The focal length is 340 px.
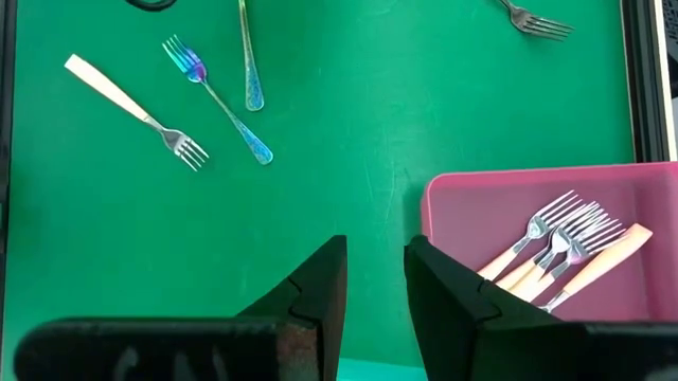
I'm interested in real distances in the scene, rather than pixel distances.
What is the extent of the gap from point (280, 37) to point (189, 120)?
14.4 cm

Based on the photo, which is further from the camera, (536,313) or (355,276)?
(355,276)

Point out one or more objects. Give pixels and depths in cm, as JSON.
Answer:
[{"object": "pink bin", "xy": [456, 216], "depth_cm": 38.3}]

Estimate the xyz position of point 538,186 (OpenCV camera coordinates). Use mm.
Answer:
(216, -7, 382)

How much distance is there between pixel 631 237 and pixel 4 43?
2.440 ft

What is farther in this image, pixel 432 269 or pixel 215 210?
pixel 215 210

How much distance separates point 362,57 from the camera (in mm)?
403

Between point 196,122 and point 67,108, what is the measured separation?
0.16 meters

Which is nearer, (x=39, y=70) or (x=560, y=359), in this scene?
(x=560, y=359)

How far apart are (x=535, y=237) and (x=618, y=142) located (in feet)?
0.49

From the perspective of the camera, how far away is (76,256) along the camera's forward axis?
38.7 centimetres

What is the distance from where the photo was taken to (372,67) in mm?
402

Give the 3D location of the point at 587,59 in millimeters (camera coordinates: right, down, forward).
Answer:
(283, -156, 399)

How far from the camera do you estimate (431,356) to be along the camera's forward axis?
0.266ft

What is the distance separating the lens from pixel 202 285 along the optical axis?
0.38m

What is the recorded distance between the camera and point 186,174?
1.289ft

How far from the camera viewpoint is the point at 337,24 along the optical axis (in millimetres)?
407

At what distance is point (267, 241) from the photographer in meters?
0.39
